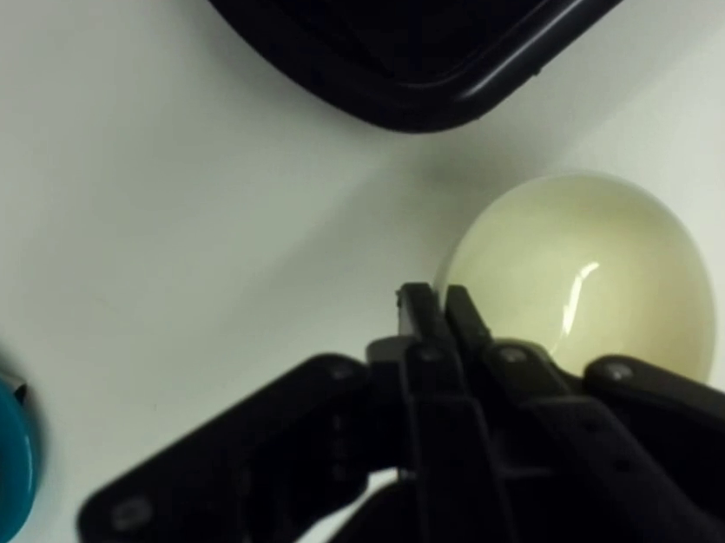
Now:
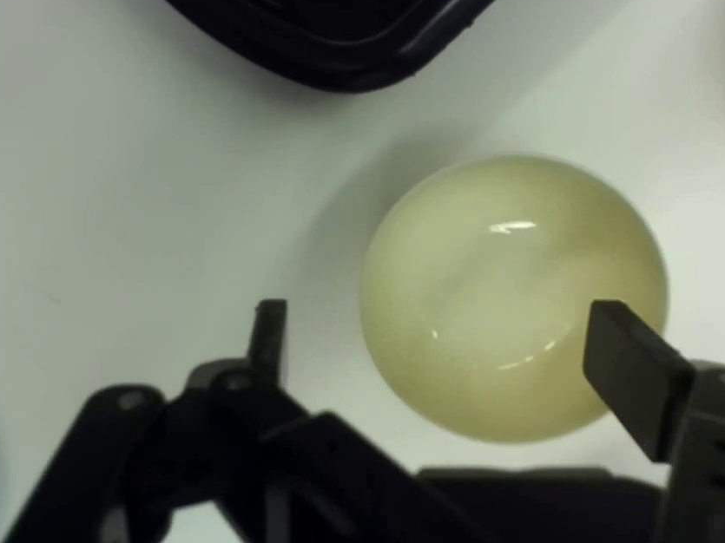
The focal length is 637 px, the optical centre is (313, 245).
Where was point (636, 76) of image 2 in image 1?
[695, 121]
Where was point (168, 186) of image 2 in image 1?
[226, 207]
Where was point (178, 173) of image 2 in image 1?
[236, 195]
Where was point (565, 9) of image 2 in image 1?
[628, 51]
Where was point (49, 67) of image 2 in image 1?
[114, 86]
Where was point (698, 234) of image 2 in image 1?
out of view
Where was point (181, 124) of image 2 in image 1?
[241, 147]
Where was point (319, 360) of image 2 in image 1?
hidden
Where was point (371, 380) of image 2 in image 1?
hidden
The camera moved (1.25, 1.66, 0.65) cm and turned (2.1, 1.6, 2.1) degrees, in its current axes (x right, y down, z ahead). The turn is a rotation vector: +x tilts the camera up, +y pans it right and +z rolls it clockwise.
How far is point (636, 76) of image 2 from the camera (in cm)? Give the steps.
Same point in image 1: (695, 121)
Lens distortion: small
Corrected for the turn = (695, 121) rotated by (-2.1, -1.6, -2.1) degrees = (665, 134)
Parallax in y = 134 − 76 = 58 px
Pixels from centre = 134 − 245 = -111 px
Depth = (focal length × move down − pixels from centre × move ahead) ÷ parallax = (637 × 1.66 − (-111) × 0.65) ÷ 58 = (1057.42 − (-72.15)) ÷ 58 = 1129.57 ÷ 58 = 19.5 cm
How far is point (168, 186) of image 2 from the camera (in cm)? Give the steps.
Same point in image 1: (226, 207)
Lens distortion: small
Corrected for the turn = (226, 207) rotated by (-2.1, -1.6, -2.1) degrees = (207, 234)
Parallax in y = 234 − 186 = 48 px
Pixels from centre = 234 − 245 = -11 px
Depth = (focal length × move down − pixels from centre × move ahead) ÷ parallax = (637 × 1.66 − (-11) × 0.65) ÷ 48 = (1057.42 − (-7.15)) ÷ 48 = 1064.57 ÷ 48 = 22.2 cm
